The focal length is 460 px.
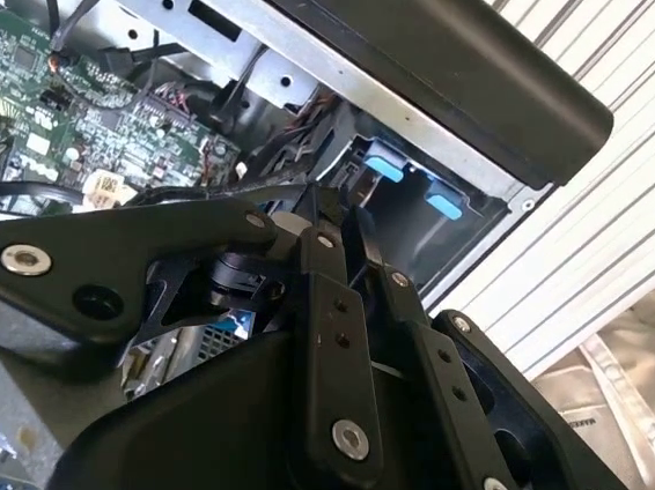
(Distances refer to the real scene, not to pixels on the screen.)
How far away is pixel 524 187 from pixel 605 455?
54.8 cm

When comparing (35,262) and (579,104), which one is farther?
(579,104)

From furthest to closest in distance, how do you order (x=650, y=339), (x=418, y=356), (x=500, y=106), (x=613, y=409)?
(x=650, y=339) → (x=613, y=409) → (x=500, y=106) → (x=418, y=356)

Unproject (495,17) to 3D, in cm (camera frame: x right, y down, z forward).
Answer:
(5.5, -7.5, 14.8)

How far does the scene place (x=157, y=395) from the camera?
0.065 meters

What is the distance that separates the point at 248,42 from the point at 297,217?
0.118 metres

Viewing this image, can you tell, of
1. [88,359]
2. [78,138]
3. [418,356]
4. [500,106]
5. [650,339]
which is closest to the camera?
[88,359]

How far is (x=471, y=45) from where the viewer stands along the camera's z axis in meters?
0.147

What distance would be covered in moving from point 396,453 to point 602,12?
1.087 feet

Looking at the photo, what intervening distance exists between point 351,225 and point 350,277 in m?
0.023

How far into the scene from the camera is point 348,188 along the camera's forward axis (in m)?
0.194

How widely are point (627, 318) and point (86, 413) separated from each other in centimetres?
79.4

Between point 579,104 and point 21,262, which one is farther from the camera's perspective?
point 579,104

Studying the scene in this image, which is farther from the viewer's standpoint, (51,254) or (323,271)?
(323,271)

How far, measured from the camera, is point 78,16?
0.500 ft

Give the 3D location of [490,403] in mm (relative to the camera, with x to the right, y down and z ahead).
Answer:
(36, 36, 103)

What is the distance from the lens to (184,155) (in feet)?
1.045

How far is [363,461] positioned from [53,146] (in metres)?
0.331

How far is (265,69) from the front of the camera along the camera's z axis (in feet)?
0.701

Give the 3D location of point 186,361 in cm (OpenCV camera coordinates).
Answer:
(-8.4, 6.9, 27.2)

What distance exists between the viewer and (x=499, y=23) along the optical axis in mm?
149

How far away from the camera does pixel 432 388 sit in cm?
8.2

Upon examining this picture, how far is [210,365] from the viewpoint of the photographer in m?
0.074
